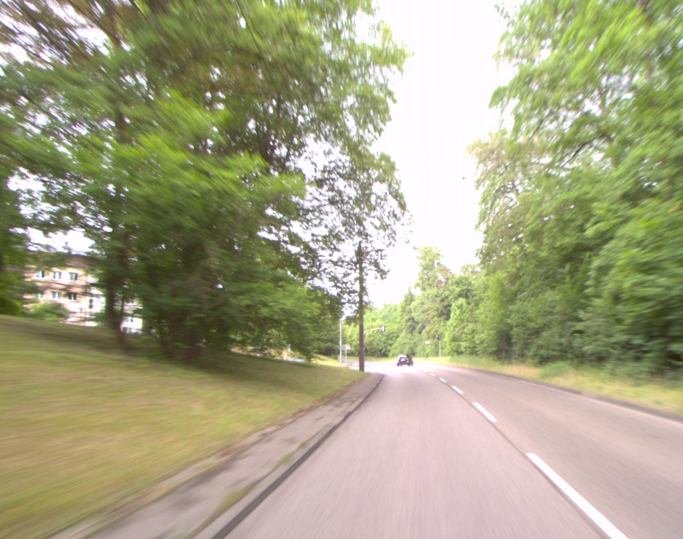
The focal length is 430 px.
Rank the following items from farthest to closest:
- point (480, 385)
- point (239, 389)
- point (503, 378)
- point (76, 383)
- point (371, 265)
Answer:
point (371, 265)
point (503, 378)
point (480, 385)
point (239, 389)
point (76, 383)

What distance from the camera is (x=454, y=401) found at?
12636 mm

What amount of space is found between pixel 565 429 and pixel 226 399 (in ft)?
25.7

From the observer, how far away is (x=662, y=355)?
403 inches

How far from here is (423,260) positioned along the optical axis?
73668 millimetres

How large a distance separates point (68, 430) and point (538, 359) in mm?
20217

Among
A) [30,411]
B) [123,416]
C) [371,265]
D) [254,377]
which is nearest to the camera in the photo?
[30,411]

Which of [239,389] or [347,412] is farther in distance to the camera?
[239,389]

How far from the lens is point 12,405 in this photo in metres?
7.06

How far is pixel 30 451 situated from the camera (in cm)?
564

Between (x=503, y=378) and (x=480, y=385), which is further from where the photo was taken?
(x=503, y=378)

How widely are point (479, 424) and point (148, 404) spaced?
663cm

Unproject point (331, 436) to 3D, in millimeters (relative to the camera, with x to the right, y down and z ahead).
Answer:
(-149, 3211, 8176)

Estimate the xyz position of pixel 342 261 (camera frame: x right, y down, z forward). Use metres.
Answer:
(0.35, -0.44, 26.58)

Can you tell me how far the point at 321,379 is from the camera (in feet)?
64.3

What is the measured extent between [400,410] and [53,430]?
7.69 meters

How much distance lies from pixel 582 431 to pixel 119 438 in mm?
7672

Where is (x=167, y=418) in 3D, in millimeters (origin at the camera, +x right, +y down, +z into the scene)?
(-3049, 2721, 8245)

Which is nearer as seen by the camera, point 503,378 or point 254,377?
point 254,377

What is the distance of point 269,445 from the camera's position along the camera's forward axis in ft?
24.2

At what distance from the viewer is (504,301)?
2765cm

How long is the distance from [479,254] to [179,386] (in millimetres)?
19312

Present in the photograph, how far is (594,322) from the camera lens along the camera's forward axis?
13.8 metres
